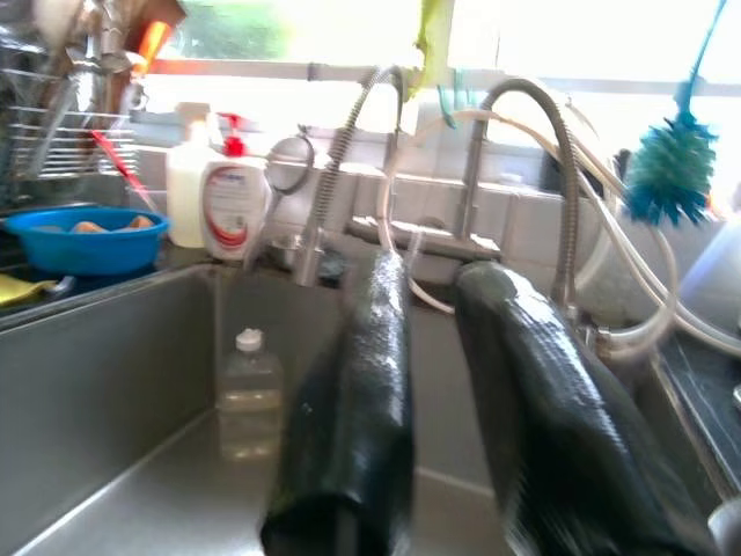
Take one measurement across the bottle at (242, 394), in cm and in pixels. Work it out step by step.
Physical size: about 7.9 cm
Opposite edges: (217, 394), (281, 394)
Apparent size = 281 - 217 = 64 px
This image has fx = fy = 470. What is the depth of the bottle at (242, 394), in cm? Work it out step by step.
Distance from the camera = focal length * physical size / apparent size = 470 * 7.9 / 64 = 58.0 cm
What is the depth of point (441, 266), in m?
0.552
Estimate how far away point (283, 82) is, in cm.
62.2
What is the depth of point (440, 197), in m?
0.557
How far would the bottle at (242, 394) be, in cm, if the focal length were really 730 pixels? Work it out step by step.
Distance from the camera = focal length * physical size / apparent size = 730 * 7.9 / 64 = 90.1 cm
